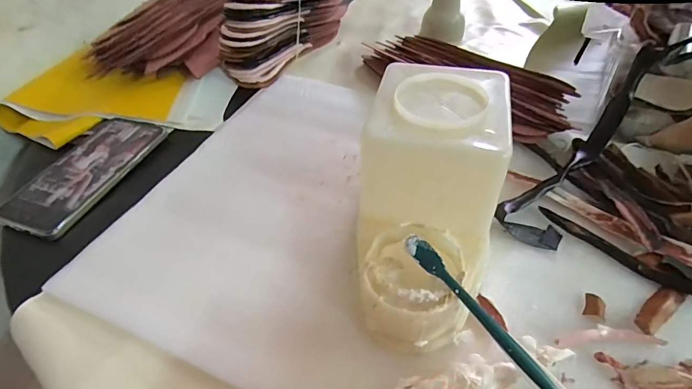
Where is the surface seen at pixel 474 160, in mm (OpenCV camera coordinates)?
(82, -22, 261)

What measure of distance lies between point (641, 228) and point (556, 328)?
121 millimetres

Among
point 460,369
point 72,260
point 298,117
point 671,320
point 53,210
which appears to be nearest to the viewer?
point 460,369

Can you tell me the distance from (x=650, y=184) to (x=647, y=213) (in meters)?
0.048

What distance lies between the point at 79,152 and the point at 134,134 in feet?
0.182

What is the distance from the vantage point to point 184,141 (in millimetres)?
473

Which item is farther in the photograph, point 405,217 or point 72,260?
point 72,260

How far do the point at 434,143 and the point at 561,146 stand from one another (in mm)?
223

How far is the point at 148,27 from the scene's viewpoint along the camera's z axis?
1.714ft

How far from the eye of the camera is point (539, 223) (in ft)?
1.135

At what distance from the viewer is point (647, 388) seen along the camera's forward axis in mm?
247

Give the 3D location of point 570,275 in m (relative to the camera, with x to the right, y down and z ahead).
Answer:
(0.173, 0.063, 0.313)

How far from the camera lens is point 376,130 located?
0.918 feet

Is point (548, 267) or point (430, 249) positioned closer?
point (430, 249)

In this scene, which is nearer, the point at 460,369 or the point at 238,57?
the point at 460,369

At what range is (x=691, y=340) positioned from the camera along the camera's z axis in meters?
0.270

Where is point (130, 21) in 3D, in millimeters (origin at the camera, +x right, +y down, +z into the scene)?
(-266, -213, 506)

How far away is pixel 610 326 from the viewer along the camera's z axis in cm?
28.2

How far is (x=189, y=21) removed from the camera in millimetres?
569

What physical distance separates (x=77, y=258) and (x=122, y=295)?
5.3cm

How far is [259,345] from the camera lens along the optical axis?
29.1 centimetres

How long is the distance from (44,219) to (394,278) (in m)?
0.316

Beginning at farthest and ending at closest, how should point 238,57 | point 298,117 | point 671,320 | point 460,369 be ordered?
point 238,57 > point 298,117 > point 671,320 > point 460,369
